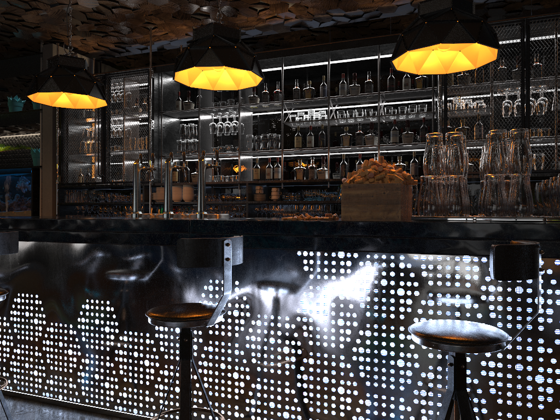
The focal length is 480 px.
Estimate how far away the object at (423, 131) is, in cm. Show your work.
Endpoints: (425, 117), (420, 142)
True size ≈ 26.9 cm
Size in pixels = √((425 - 420)² + (142 - 117)²) = 25 px
Depth = focal length · true size / size in pixels = 480 · 26.9 / 25 = 516.5 cm
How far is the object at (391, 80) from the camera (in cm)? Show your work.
Endpoints: (391, 67), (391, 91)
True size ≈ 26.5 cm
Size in pixels = 91 - 67 = 24 px
Depth = focal length · true size / size in pixels = 480 · 26.5 / 24 = 530.0 cm
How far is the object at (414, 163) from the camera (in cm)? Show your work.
Endpoints: (414, 151), (414, 177)
True size ≈ 29.0 cm
Size in pixels = 177 - 151 = 26 px
Depth = focal length · true size / size in pixels = 480 · 29.0 / 26 = 535.4 cm
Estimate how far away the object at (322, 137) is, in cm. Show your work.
Endpoints: (322, 124), (322, 147)
True size ≈ 27.3 cm
Size in pixels = 147 - 124 = 23 px
Depth = focal length · true size / size in pixels = 480 · 27.3 / 23 = 569.7 cm
